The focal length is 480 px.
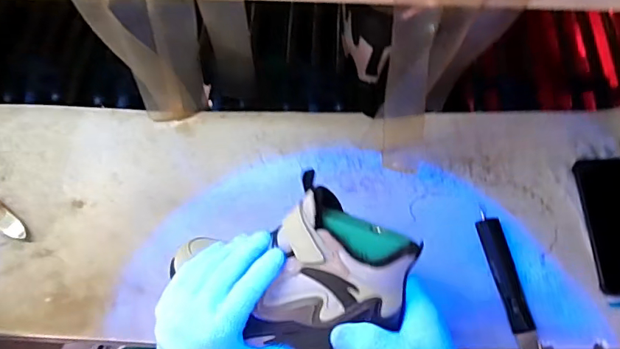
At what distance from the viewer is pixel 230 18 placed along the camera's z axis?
51.5 cm

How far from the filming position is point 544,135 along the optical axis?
60.8 centimetres

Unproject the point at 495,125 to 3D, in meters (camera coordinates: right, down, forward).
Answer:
(0.243, -0.064, 0.619)

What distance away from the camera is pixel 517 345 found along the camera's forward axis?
1.633 ft

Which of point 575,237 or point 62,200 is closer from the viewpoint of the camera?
point 575,237

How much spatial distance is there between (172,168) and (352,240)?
29.3 centimetres

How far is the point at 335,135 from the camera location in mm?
624

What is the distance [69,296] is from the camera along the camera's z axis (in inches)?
21.49

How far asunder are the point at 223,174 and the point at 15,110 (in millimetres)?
303

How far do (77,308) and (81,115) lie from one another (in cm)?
26.1

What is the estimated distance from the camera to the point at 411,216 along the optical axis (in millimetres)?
574

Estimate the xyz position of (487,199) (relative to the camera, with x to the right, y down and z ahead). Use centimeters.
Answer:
(21.8, 3.1, 57.9)

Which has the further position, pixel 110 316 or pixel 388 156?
pixel 388 156

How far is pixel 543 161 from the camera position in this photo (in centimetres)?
59.3

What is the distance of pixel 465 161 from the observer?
598 mm

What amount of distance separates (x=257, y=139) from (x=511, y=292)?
0.36 m

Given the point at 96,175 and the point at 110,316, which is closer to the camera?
the point at 110,316

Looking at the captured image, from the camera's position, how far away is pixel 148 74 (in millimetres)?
583

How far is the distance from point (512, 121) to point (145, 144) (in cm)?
48.1

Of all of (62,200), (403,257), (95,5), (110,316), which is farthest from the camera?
(62,200)

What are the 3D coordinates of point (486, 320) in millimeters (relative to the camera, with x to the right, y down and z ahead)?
(195, 161, 517)

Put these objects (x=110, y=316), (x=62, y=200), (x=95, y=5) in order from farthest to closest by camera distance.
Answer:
(x=62, y=200) → (x=110, y=316) → (x=95, y=5)

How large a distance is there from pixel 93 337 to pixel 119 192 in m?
0.17
